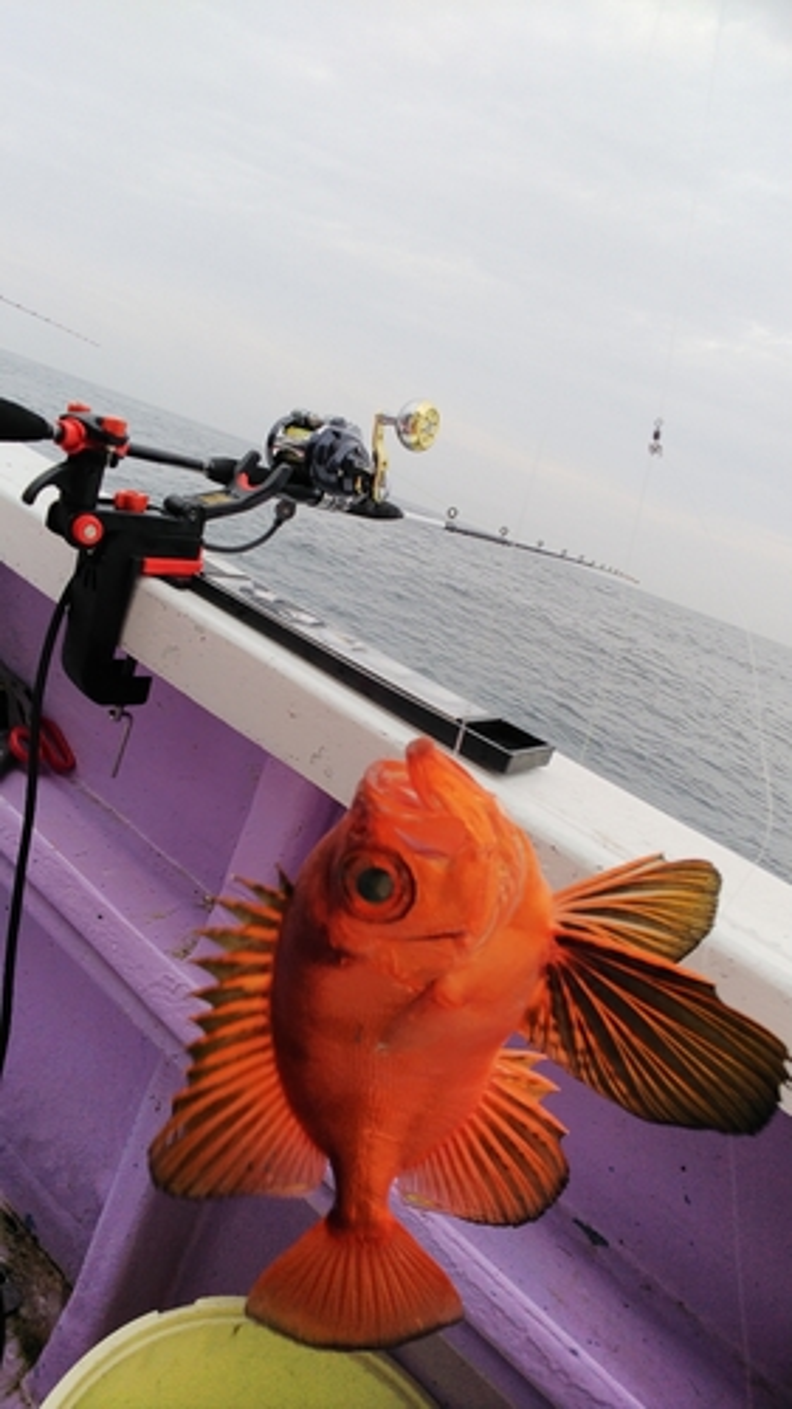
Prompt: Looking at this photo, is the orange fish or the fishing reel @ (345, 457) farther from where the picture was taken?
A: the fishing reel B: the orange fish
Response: A

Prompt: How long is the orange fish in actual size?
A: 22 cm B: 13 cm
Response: A

